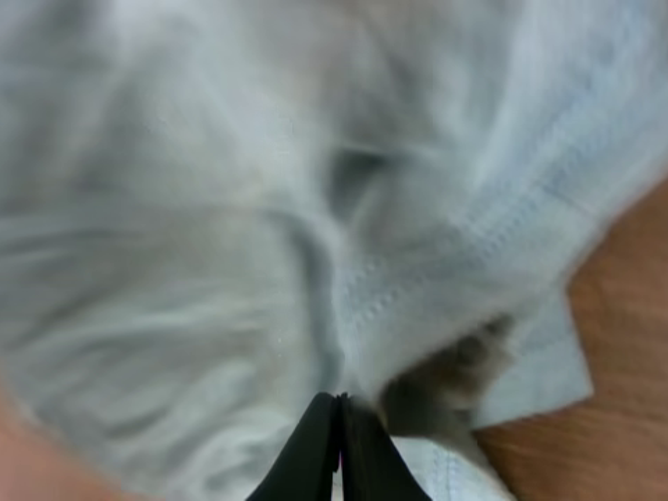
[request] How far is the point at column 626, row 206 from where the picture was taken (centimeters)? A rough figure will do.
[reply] 10
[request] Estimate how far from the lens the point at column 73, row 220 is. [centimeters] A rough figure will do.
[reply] 19
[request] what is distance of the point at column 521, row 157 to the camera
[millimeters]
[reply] 104
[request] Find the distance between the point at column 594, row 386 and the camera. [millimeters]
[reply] 114
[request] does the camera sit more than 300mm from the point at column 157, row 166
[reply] No.
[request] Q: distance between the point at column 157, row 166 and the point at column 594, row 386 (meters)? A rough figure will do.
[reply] 0.15
